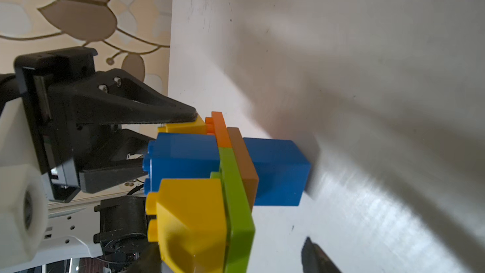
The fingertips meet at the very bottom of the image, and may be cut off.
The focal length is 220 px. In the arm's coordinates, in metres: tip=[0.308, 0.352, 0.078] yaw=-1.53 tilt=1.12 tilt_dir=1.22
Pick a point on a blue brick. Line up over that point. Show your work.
Blue brick: pixel (283, 167)
Going straight down, the gripper lands at: (225, 260)
Offset right in the image ~ -0.020 m, after correcting for the viewing angle (in raw pixels, the point is right of the landing spot)
Offset up in the image ~ 0.028 m
Image right, in the arm's axes = (cos(yaw), sin(yaw)) = (cos(-1.53), sin(-1.53)) = (0.041, -0.999)
Image up, in the arm's axes = (-sin(yaw), cos(yaw)) = (0.999, 0.041)
Move = offset right * image right + offset up * image up = -0.020 * (0.041, -0.999) + 0.028 * (0.999, 0.041) = (0.027, 0.021) m
New position = tip + move = (0.308, 0.352) + (0.027, 0.021) = (0.335, 0.373) m
Length of the move = sqrt(0.027**2 + 0.021**2) = 0.034 m
Lined up before moving (within 0.02 m)? 0.034 >= 0.02, so no
